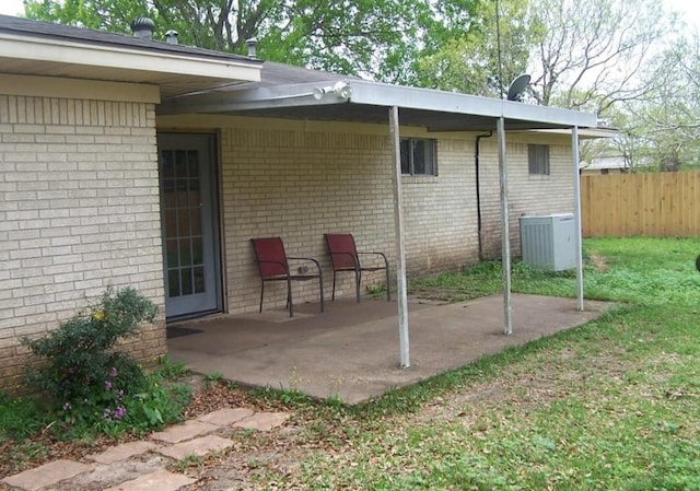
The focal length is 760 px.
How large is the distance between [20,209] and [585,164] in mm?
31891

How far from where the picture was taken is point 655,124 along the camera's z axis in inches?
766

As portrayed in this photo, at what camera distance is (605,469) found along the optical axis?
434cm

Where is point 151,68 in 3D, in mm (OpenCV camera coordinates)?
(-1519, -1356, 5840)

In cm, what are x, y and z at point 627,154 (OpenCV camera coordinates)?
(1247, -408, 3431)

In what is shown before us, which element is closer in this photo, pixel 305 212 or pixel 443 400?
pixel 443 400

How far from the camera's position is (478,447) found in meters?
4.74

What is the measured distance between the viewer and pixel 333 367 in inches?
260

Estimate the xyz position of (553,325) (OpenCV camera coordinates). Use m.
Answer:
(2.27, 0.89, 8.50)

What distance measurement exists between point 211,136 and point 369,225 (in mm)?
3182

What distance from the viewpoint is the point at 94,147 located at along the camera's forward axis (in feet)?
20.2

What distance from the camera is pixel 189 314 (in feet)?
29.6

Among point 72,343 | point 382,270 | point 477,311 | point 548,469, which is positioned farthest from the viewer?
point 382,270

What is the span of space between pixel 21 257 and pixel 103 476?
79.4 inches

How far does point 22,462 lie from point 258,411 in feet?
5.34

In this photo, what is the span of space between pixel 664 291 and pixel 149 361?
7749 mm

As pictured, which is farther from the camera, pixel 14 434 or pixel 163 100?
pixel 163 100

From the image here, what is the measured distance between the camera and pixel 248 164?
9523 mm

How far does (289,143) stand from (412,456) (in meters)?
6.13

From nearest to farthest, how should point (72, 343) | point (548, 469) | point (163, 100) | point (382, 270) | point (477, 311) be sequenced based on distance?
point (548, 469) → point (72, 343) → point (163, 100) → point (477, 311) → point (382, 270)

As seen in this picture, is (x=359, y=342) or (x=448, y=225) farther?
(x=448, y=225)

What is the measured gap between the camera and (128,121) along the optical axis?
6.40 metres

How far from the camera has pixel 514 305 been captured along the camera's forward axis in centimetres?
985
